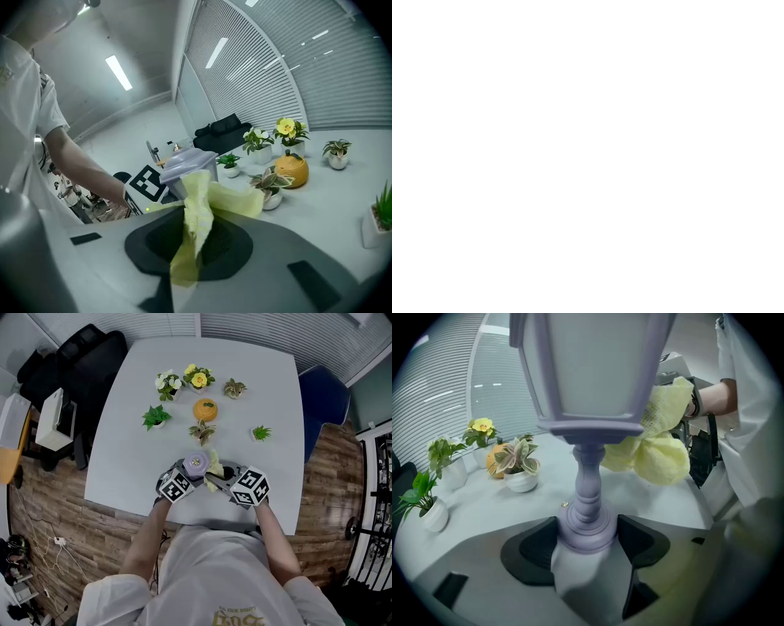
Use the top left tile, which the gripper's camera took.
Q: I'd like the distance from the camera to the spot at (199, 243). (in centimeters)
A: About 7.7cm from the camera.
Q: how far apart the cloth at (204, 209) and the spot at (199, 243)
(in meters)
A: Roughly 0.036m.
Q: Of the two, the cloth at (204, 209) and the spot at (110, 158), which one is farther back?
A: The spot at (110, 158), by depth.
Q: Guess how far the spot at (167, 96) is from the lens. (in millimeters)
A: I'd say 3259mm.
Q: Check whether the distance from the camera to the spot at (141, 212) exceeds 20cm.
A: nope
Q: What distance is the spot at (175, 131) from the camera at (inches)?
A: 141.7in.
